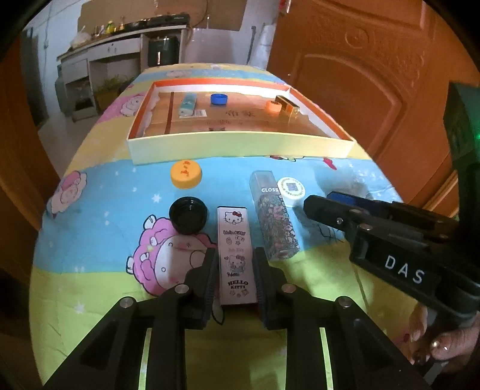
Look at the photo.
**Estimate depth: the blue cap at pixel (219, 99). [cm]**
27.8 cm

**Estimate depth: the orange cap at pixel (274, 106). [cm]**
29.8 cm

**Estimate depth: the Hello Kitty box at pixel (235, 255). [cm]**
12.0 cm

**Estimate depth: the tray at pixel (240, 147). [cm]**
19.4 cm

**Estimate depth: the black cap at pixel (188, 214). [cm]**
14.2 cm

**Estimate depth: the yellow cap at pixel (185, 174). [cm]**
16.3 cm

